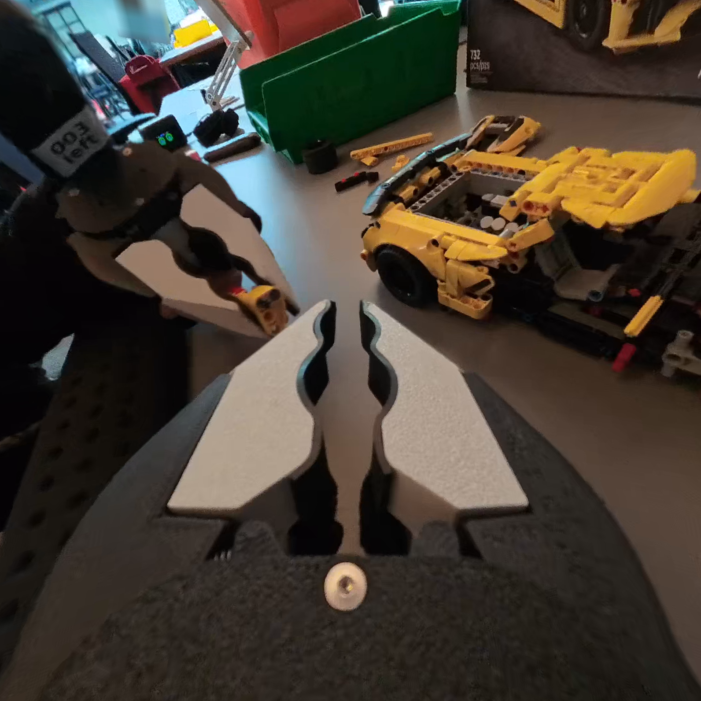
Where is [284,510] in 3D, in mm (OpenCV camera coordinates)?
(-13, 31, 71)

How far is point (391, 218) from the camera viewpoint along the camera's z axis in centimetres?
22.9

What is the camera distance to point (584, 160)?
0.184m

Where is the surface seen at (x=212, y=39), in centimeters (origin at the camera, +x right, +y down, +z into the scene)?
(-91.0, -206.8, 231.0)

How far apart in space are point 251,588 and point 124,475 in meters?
0.037

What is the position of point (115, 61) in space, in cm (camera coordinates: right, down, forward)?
(-159.6, -197.2, 237.7)

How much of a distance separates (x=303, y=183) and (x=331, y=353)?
1.007ft

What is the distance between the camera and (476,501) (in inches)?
2.56

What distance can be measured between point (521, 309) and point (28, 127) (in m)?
0.274

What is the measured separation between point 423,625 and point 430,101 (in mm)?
618

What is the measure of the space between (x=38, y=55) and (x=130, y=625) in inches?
8.86

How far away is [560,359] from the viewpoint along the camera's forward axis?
0.621 ft

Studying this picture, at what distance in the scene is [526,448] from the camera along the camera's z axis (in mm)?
75

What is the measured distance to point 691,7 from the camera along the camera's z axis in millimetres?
285

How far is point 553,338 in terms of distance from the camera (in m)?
0.199

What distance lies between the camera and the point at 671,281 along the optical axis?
0.489ft

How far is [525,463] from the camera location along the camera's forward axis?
72mm

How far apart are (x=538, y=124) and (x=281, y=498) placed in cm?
42.2
